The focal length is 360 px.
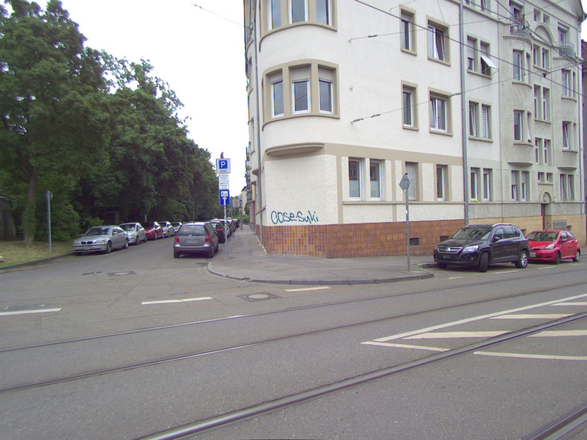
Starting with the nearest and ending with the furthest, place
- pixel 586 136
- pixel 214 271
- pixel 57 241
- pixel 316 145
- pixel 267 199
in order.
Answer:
pixel 214 271
pixel 316 145
pixel 267 199
pixel 57 241
pixel 586 136

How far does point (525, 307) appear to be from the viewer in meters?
6.81

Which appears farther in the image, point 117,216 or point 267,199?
point 117,216

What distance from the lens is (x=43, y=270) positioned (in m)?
12.3

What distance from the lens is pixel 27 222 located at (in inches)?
727

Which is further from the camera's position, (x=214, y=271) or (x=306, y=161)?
(x=306, y=161)

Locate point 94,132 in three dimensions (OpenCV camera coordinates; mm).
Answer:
(-10351, -4396, 18534)

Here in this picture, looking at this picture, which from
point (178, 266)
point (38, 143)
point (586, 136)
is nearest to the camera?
point (178, 266)

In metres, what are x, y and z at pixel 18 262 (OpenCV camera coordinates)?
(-11.03, 1.64, 14.15)

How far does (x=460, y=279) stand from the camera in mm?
10033

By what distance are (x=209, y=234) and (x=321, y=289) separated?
29.1 feet

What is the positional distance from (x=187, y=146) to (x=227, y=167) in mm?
25242

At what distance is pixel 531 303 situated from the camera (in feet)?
23.8

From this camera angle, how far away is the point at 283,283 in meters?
9.40

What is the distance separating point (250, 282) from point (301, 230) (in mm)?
4951

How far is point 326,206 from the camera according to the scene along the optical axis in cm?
1402

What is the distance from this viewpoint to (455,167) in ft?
60.9

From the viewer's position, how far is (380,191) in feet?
52.1

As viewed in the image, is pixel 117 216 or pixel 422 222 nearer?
pixel 422 222

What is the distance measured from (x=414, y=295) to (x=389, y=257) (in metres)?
6.18

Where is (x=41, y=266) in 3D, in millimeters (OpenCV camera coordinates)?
(-9485, 1696, 13278)

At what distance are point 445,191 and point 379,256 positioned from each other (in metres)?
6.15

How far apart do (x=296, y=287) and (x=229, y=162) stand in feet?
24.7
